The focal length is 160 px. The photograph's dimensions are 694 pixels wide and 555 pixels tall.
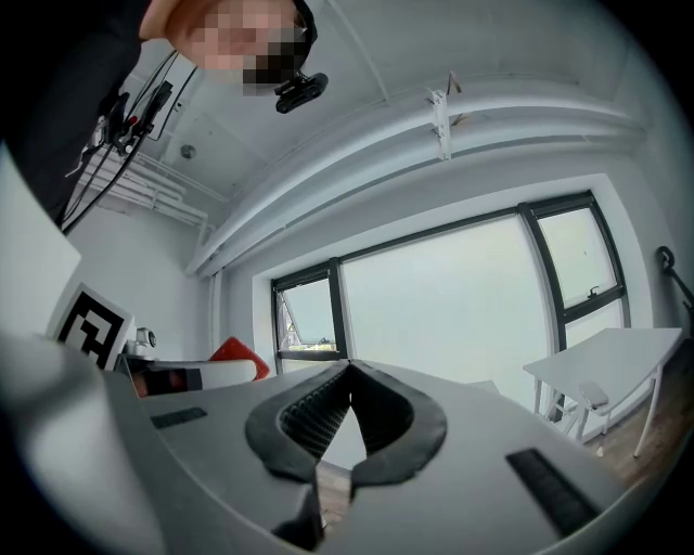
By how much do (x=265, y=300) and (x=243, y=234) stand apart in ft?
2.619

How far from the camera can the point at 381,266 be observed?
1380mm

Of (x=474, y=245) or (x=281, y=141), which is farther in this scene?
(x=281, y=141)

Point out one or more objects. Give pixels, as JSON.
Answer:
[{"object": "meat", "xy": [161, 381]}]

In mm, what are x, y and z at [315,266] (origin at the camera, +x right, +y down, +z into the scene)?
(-349, -122, 1635)

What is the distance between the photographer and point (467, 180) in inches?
32.27

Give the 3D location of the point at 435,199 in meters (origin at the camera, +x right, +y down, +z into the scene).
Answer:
(0.542, -0.495, 0.910)

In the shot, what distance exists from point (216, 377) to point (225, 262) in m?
1.998

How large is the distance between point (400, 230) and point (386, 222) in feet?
0.560

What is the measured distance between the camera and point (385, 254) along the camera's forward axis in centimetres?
137.8

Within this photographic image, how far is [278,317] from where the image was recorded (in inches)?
71.20

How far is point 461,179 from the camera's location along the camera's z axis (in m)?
0.840

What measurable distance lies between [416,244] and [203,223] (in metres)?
2.710

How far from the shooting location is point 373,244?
1.336 m

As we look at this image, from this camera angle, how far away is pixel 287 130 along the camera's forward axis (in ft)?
4.624

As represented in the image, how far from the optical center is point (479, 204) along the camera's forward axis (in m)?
0.862

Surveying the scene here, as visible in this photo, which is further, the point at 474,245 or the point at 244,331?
the point at 244,331

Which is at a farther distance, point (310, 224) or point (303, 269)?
point (303, 269)
